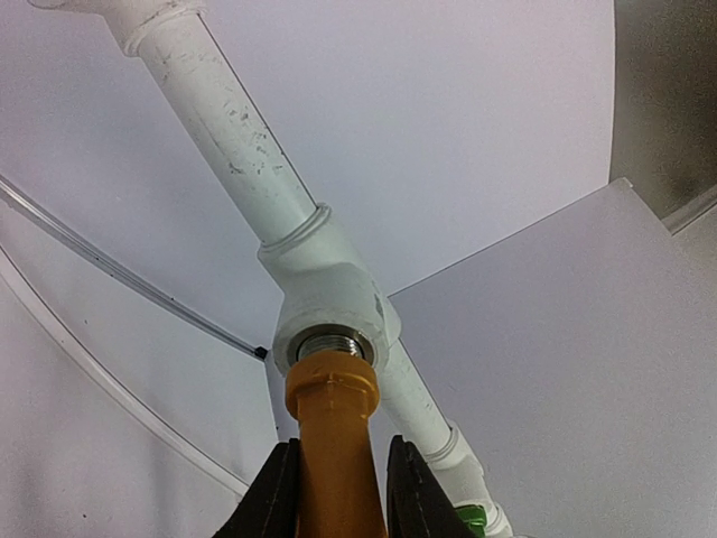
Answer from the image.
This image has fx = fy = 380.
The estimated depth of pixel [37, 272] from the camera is 14.8in.
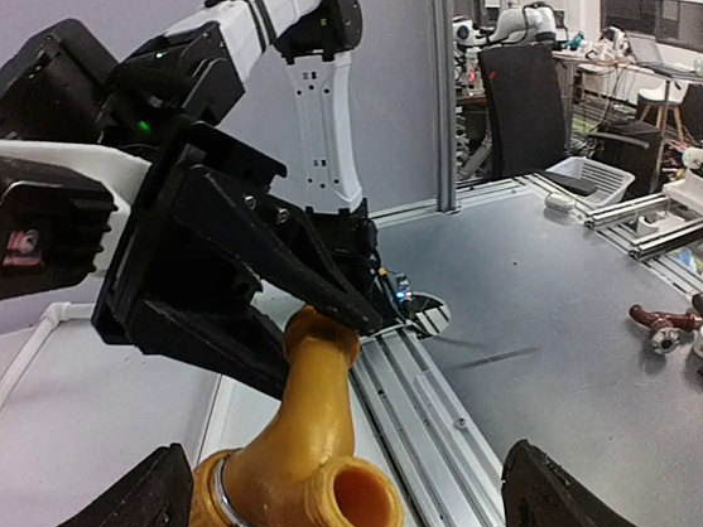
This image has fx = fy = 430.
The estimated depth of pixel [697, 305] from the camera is 19.0in.
